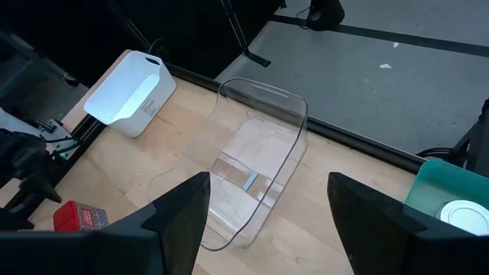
Prompt: Which side edge of the image, left or right, would the teal tray at column 447, row 183 reach if pushed sideways along the longest route out?
Response: Left

Prompt: From the point of view of a person staring straight into this camera, is the white round cap at column 464, row 214 toward their right or left?
Response: Left

Prompt: Suppose the gripper grabbed at its current spot and missed the white round cap at column 464, row 214; from the camera's view, was the miss to the right or left of the white round cap at column 464, row 214?
Response: Left

Prompt: To move the teal tray at column 447, row 183 toward the middle of the image, do I slide it right or left?
Response: Left

